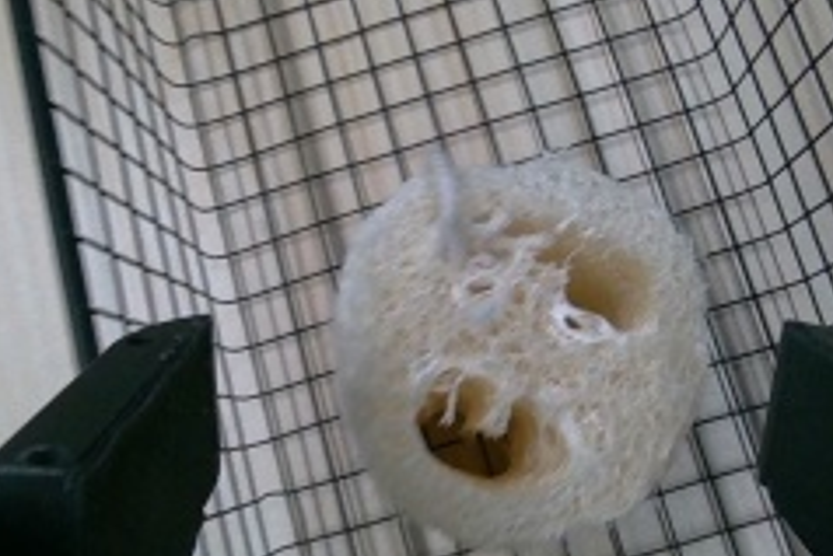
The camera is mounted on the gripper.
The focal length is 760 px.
Prompt: I'm curious how wide the pale loofah sponge is.
[1] 1.0 inches
[2] 2.2 inches
Response: 2

Prompt: What's nearer the camera in this picture, the basket or the pale loofah sponge?
[1] the basket
[2] the pale loofah sponge
Response: 2

Prompt: In three-dimensional space, how far apart are the basket at x=278, y=33 and the pale loofah sponge at x=523, y=316?
[1] 5.5 inches
[2] 2.8 inches
[3] 0.7 inches
[4] 1.4 inches
Response: 1

